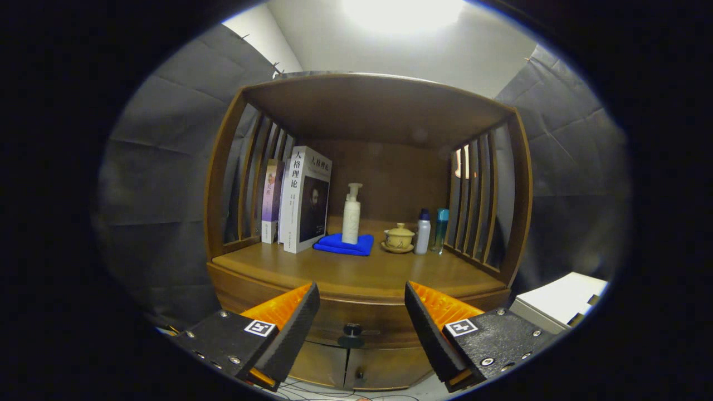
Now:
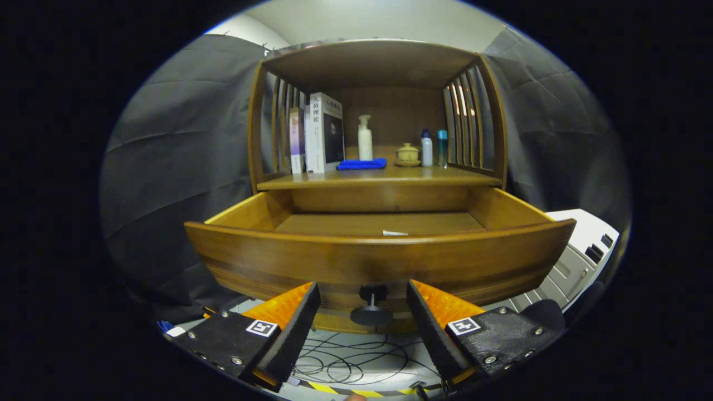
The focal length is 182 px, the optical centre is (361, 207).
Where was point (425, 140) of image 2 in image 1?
[423, 223]
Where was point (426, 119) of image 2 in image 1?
[427, 190]
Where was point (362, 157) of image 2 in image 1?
[345, 236]
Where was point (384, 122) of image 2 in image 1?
[378, 190]
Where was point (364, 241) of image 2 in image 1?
moved
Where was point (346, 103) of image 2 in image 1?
[337, 161]
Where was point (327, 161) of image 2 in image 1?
[301, 239]
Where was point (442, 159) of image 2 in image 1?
[438, 243]
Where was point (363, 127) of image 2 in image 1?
[352, 198]
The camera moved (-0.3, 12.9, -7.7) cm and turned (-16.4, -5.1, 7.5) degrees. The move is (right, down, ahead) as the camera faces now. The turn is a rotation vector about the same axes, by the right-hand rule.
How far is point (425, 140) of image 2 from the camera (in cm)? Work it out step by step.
Same point in image 1: (423, 223)
Lens distortion: too large to triangulate
Depth by eye ≈ 50.0 cm
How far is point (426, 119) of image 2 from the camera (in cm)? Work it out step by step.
Same point in image 1: (427, 190)
Lens distortion: too large to triangulate
Depth by eye ≈ 57.5 cm
